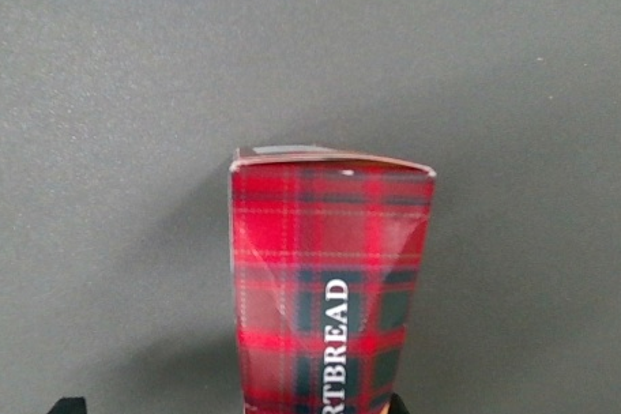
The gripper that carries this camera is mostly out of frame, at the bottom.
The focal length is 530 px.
[request] what is distance of the red cookie box at (x=330, y=349) to the camera
Answer in centimeters.
[reply] 11
[request] Say whether the arm needs to shift left or right to align with the red cookie box at (x=330, y=349).
[reply] right
[request] Tell me whether the red cookie box at (x=330, y=349) is above or below the gripper axis in the wrist view, and how far. Answer in centimeters. Positive means down.
[reply] -4
